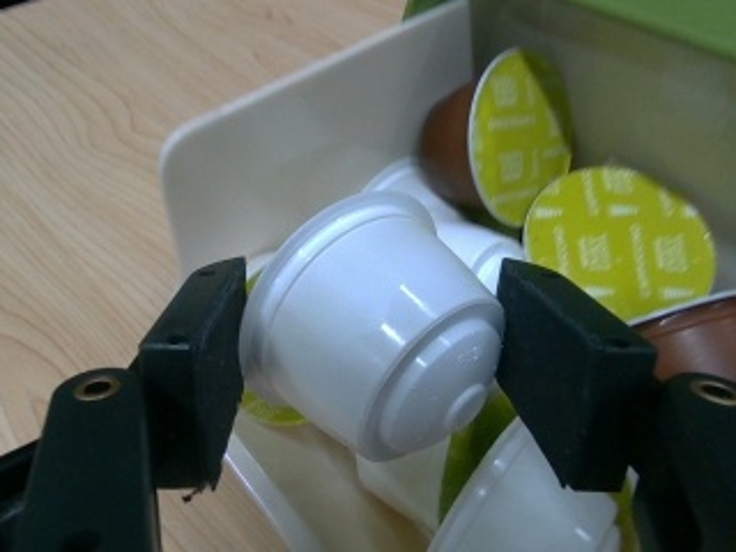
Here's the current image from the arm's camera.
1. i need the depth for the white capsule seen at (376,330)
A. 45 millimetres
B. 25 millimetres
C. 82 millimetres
C
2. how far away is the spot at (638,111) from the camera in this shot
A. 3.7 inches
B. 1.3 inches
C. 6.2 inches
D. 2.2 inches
C
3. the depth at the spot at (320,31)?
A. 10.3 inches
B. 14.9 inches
B
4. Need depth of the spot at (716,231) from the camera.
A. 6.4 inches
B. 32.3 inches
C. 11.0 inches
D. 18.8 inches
A
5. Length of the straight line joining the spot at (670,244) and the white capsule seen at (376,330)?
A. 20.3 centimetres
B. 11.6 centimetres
B
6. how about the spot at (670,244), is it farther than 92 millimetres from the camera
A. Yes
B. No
A
